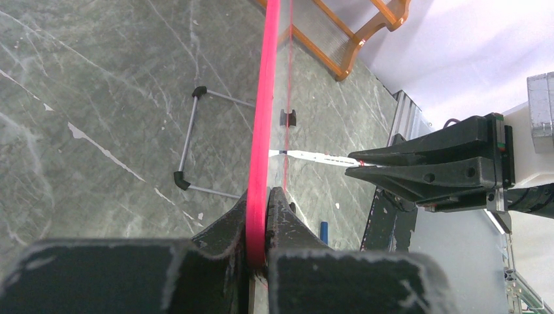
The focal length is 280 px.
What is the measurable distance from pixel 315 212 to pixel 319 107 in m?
0.213

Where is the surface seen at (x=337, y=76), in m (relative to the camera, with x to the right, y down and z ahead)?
(0.137, -0.183, 0.628)

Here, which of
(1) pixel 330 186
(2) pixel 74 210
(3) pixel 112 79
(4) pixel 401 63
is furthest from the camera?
(4) pixel 401 63

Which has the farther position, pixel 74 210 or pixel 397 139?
pixel 397 139

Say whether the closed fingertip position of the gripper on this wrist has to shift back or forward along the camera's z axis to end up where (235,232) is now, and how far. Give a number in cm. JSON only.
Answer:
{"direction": "back", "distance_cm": 6.3}

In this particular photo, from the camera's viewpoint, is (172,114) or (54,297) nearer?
(54,297)

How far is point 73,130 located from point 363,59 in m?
0.712

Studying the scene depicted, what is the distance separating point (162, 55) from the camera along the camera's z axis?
1.284 ft

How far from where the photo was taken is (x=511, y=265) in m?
0.798

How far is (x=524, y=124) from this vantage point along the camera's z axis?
20.4 cm

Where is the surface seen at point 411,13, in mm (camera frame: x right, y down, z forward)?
(321, -343, 659)

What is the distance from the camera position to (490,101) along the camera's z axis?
0.729 meters

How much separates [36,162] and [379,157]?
33.4 cm

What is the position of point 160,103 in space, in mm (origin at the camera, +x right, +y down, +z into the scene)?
(-150, -72, 365)

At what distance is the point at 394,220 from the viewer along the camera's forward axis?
0.557m

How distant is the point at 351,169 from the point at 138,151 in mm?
242

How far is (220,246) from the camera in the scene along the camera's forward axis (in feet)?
0.244

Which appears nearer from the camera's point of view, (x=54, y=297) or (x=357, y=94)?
(x=54, y=297)

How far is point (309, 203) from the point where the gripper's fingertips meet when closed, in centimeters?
31.3

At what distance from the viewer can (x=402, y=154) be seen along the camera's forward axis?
0.263 metres

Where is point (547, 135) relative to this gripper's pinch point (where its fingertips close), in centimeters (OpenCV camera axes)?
(16.6, -3.1, 1.5)

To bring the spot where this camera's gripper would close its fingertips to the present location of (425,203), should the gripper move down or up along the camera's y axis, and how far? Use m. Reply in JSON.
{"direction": "down", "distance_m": 0.027}

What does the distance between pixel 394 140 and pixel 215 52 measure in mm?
458

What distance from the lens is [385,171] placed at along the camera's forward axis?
26.3cm

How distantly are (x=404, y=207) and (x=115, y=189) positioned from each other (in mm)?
523

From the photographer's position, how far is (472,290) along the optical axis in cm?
63.8

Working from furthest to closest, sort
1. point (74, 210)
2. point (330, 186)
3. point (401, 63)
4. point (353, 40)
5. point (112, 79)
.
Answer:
1. point (401, 63)
2. point (353, 40)
3. point (330, 186)
4. point (112, 79)
5. point (74, 210)
